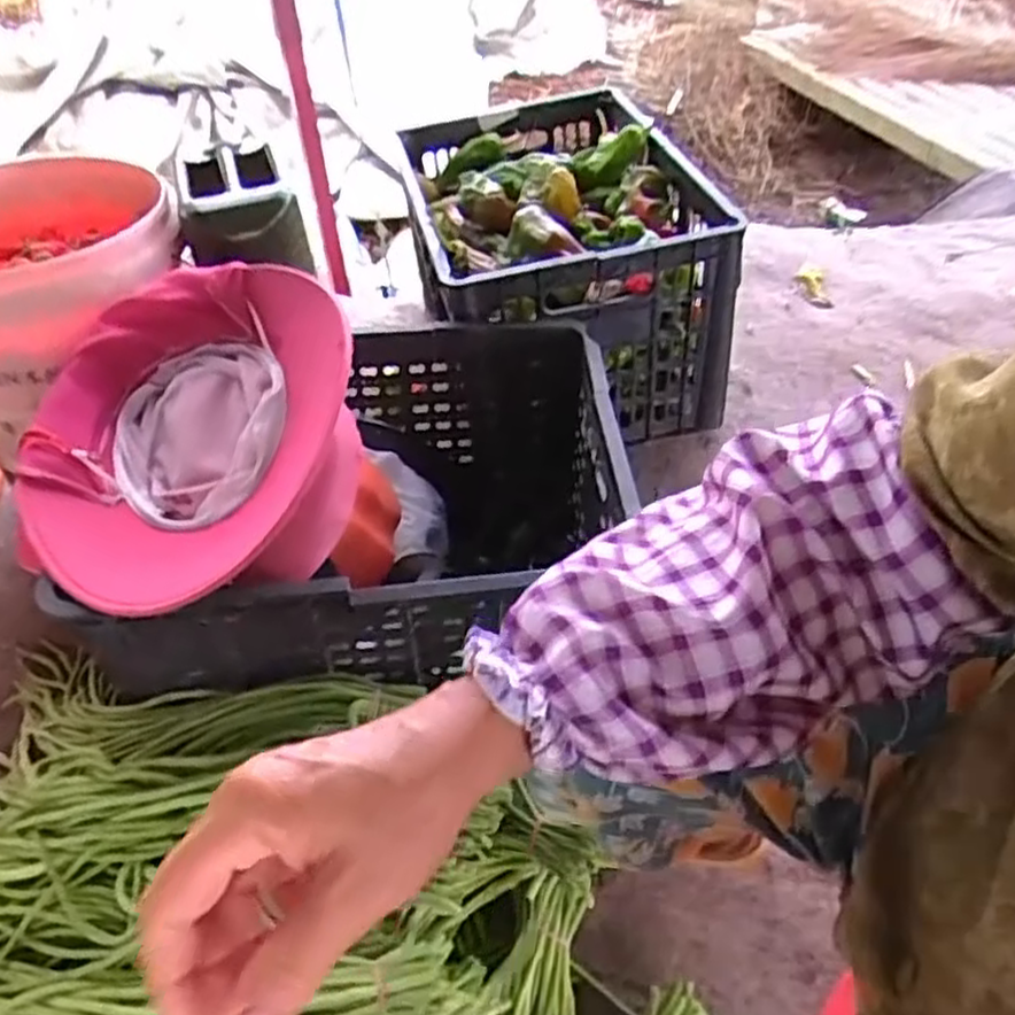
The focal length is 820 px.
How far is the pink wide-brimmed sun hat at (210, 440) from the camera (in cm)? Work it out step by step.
Opposite edges: (177, 268), (177, 609)
Actual span ≈ 29.0 cm
Span in pixels = 609 - 268 = 341 px
Depth = focal length × actual span / span in pixels = 820 × 29.0 / 341 = 69.7 cm
